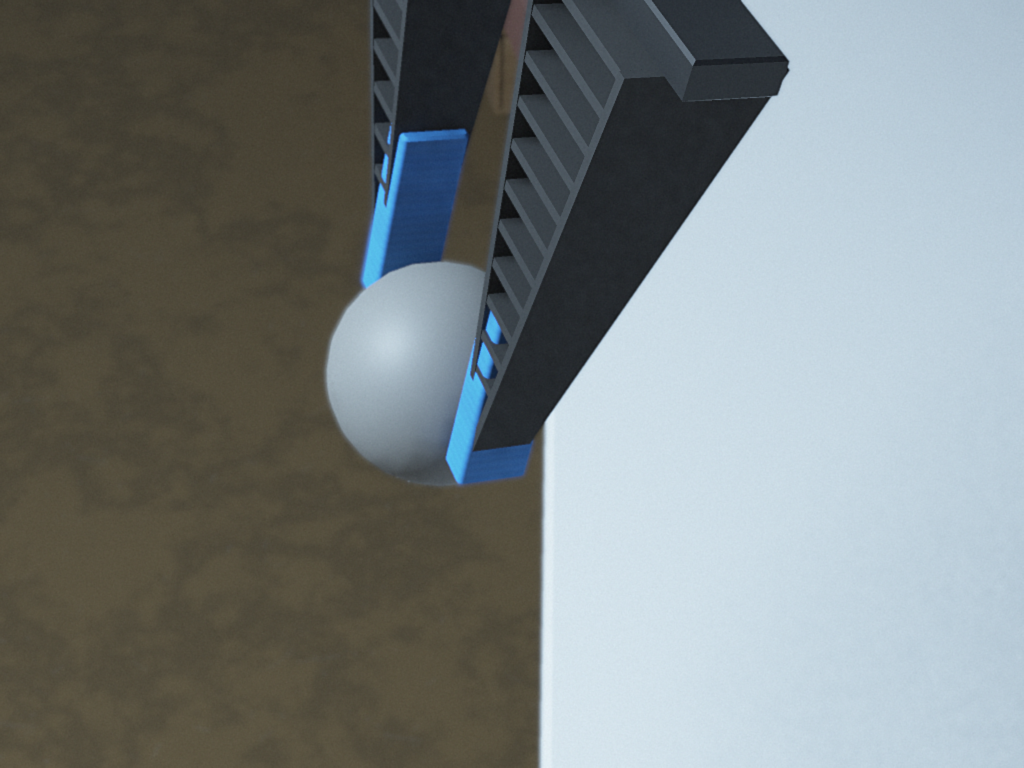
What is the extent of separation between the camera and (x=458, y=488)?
1.527 m

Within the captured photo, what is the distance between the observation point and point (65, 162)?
1870 mm

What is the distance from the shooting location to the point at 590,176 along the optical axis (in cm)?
23.9

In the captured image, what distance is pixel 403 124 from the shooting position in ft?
1.022

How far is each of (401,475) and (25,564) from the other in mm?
1198

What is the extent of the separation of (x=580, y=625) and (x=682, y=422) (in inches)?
3.45

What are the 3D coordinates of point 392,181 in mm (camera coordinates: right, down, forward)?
(-21, -35, 319)

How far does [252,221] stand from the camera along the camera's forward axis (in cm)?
180.1

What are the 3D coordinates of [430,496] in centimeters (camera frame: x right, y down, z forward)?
(-6.8, 9.3, 151.9)

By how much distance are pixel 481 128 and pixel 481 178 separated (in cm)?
9.2

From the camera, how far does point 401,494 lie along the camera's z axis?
4.988 feet

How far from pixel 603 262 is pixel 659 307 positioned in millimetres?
335

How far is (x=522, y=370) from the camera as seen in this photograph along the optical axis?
281mm

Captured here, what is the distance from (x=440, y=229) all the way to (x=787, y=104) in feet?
1.256

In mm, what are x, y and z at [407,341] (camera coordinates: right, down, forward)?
(-18, -7, 307)

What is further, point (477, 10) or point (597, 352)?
point (597, 352)

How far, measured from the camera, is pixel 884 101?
688 mm

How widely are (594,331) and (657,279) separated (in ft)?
1.083

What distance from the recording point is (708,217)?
63.1 centimetres

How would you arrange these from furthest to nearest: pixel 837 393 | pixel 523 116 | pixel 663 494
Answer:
pixel 837 393 → pixel 663 494 → pixel 523 116

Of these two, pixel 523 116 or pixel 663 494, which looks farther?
pixel 663 494

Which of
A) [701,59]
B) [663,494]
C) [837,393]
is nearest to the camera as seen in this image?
[701,59]

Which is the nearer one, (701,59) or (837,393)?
(701,59)
